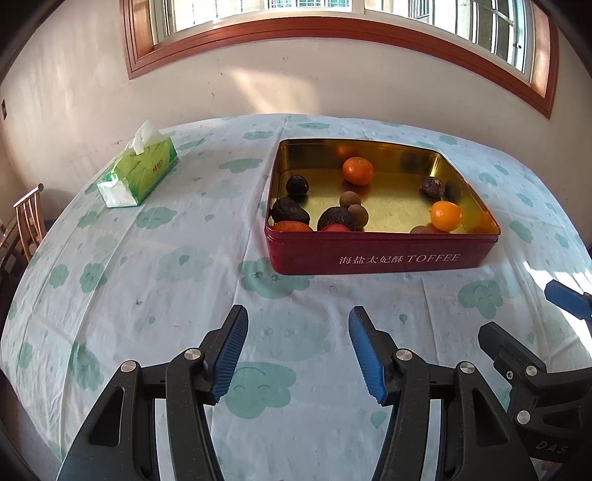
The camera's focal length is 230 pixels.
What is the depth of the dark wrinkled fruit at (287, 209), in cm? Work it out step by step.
Actual size ≈ 3.4 cm
Edges: (271, 209), (306, 211)
Size in the image = √((306 - 271)² + (211 - 209)²) = 35 px
Depth = focal length × actual size / size in the image = 230 × 3.4 / 35 = 22.3 cm
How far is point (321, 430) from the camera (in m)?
0.117
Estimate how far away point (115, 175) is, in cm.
24.7
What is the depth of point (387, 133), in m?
0.421
